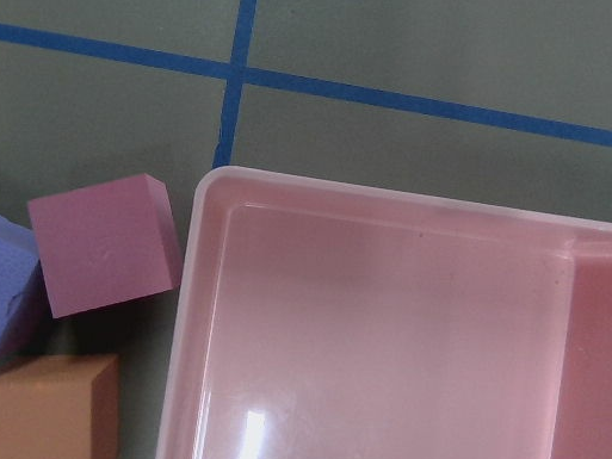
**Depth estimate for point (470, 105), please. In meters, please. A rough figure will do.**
Depth: 0.35 m.

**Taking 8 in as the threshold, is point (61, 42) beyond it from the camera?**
Yes

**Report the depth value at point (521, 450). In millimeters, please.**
About 355 mm from the camera.

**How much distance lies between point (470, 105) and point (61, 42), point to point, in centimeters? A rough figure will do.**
Roughly 26 cm in a straight line.

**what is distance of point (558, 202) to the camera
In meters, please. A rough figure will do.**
Estimated at 0.36 m.

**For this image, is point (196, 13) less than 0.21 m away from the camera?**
No

